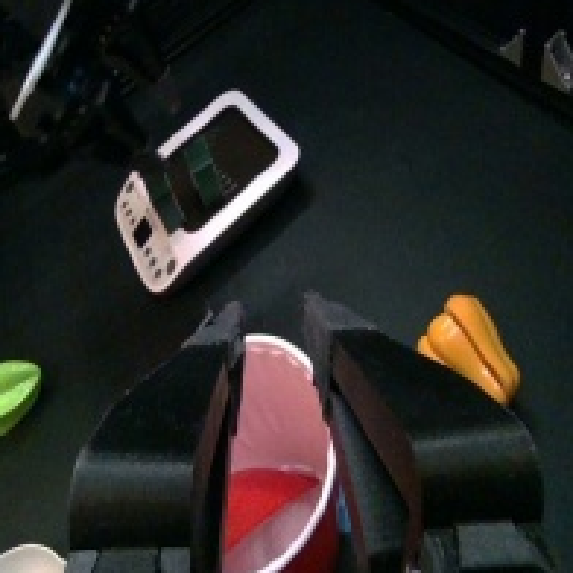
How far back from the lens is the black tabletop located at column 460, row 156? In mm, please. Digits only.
479
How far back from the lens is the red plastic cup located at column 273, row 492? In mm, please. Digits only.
342
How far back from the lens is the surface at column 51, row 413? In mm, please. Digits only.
450
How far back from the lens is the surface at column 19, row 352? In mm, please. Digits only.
504
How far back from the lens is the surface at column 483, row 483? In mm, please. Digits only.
60
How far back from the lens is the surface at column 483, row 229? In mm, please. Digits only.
431
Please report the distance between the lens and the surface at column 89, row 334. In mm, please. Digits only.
488
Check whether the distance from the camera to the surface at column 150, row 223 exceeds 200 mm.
yes
